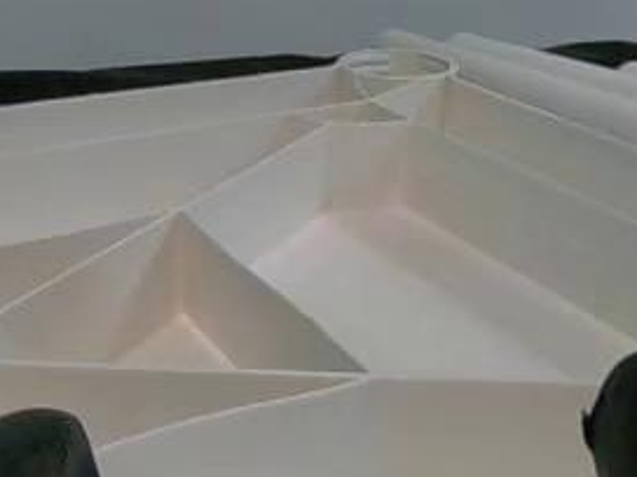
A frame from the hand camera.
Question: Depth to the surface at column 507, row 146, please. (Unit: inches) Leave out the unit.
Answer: 14.1

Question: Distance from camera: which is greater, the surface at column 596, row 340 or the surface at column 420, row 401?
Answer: surface at column 596, row 340

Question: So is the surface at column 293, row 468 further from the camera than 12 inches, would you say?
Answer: No

